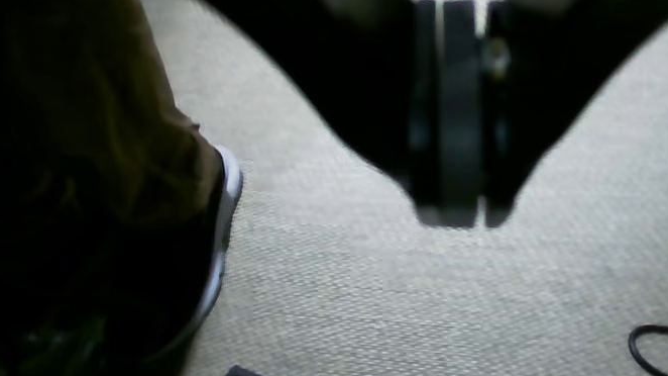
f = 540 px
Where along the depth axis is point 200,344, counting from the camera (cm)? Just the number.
67.9
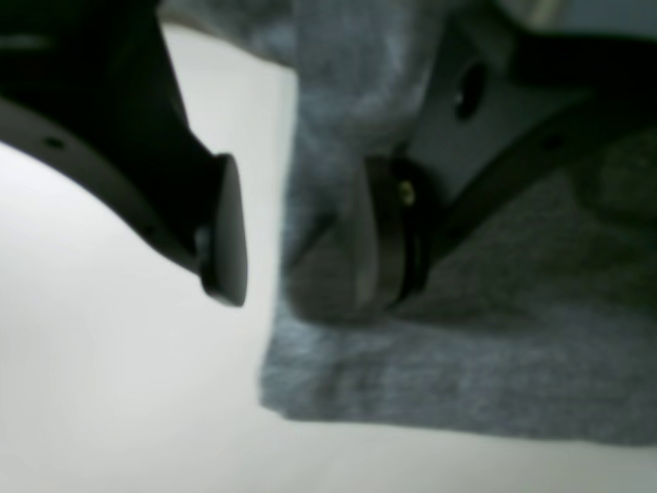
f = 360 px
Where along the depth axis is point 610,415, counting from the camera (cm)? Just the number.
14.2
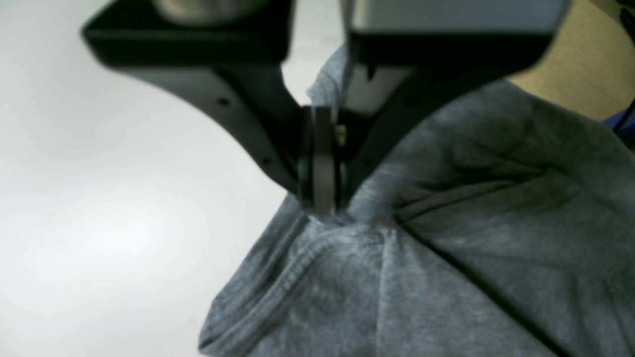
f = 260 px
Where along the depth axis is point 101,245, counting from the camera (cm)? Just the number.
17.6
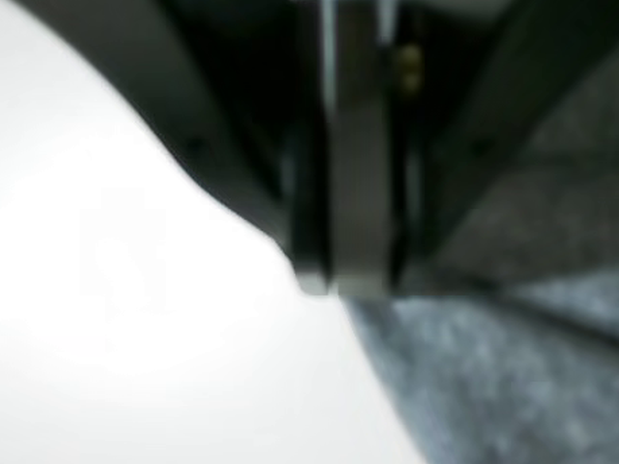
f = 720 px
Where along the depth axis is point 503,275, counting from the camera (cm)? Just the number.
13.1
